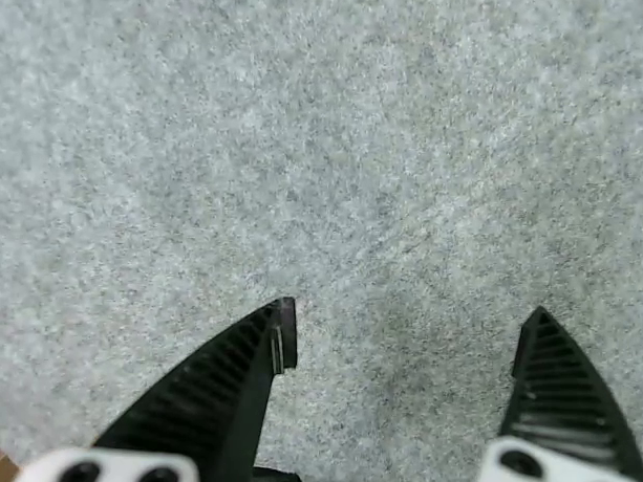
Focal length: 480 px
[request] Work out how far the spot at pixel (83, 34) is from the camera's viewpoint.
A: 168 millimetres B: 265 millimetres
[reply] A
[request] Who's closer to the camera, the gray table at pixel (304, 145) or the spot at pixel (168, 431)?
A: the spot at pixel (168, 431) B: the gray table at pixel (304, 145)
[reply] A
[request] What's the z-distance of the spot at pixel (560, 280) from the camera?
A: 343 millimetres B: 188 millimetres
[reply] B
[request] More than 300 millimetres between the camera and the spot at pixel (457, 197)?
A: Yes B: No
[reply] B
